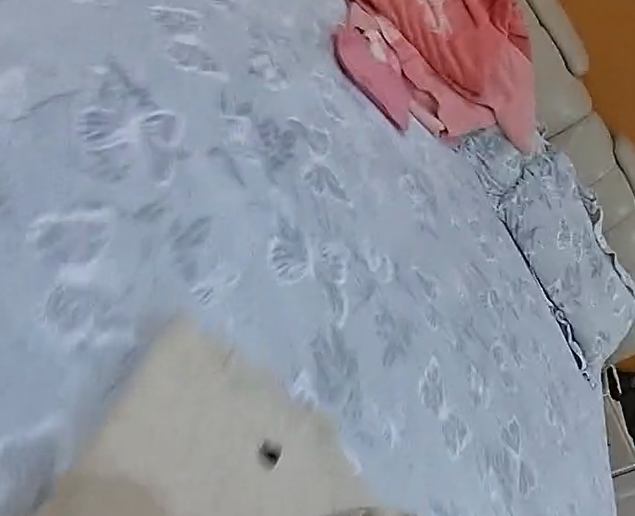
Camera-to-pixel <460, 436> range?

Approx. 2.4 feet

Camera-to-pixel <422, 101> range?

Approx. 4.4 feet

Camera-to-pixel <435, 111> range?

Approx. 4.5 feet

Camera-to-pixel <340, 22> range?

Approx. 4.0 feet

